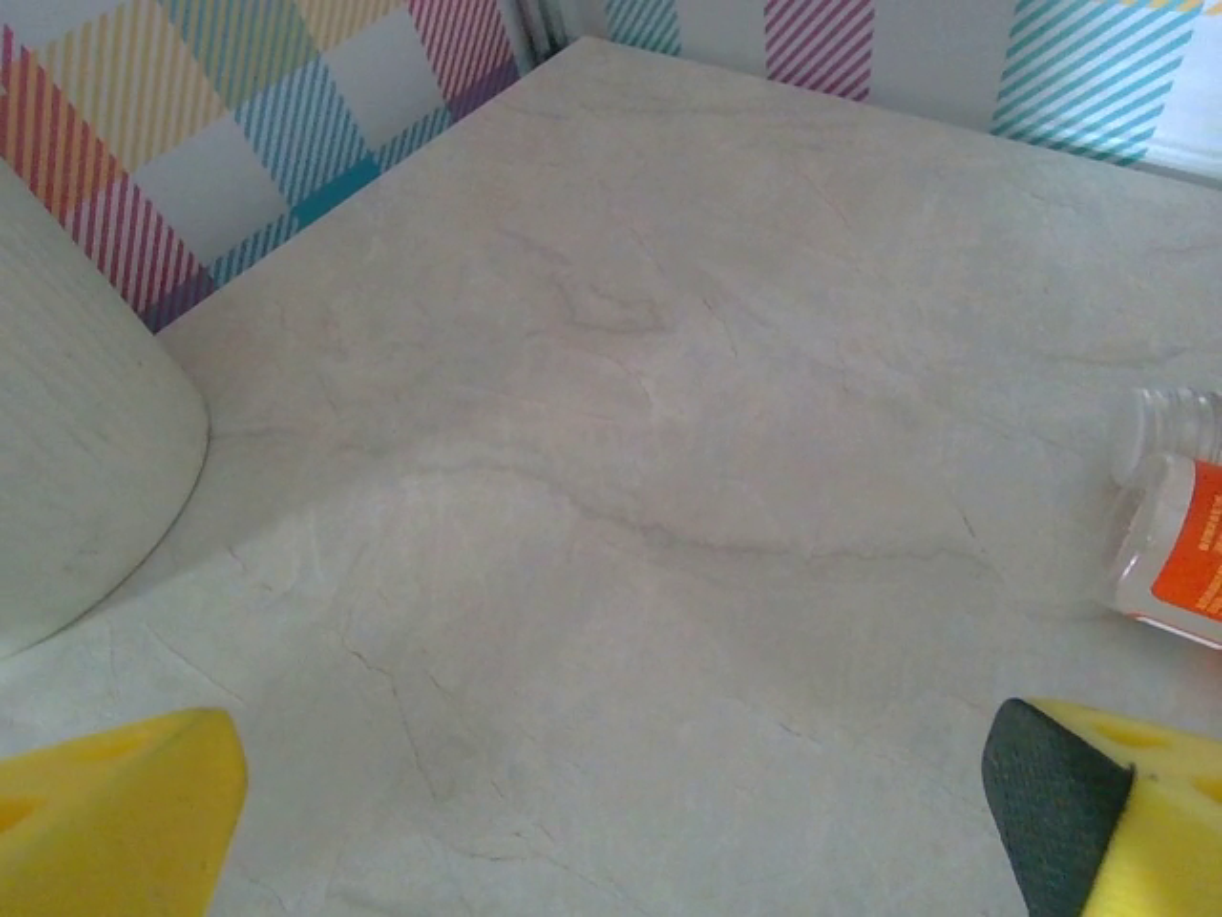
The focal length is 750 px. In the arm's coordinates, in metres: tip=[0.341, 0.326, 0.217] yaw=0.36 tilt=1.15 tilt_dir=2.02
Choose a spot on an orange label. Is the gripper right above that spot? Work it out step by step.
Orange label: at (1182, 549)
Going straight down, the gripper lands: below the picture
Gap right in the picture ≈ 0.154 m
Gap up in the picture ≈ 0.093 m
Picture right, in the arm's axes = (cos(yaw), sin(yaw)) = (cos(0.36), sin(0.36)) = (0.936, 0.352)
Picture up, in the arm's axes = (-sin(yaw), cos(yaw)) = (-0.352, 0.936)
Move = gap right × picture right + gap up × picture up = 0.154 × (0.936, 0.352) + 0.093 × (-0.352, 0.936) = (0.111, 0.141) m
Target = tip + move = (0.341, 0.326) + (0.111, 0.141) = (0.452, 0.467) m
Length of the move = √(0.111² + 0.141²) = 0.179 m
Lined up (within 0.02 m)? 0.179 ≥ 0.02, so no
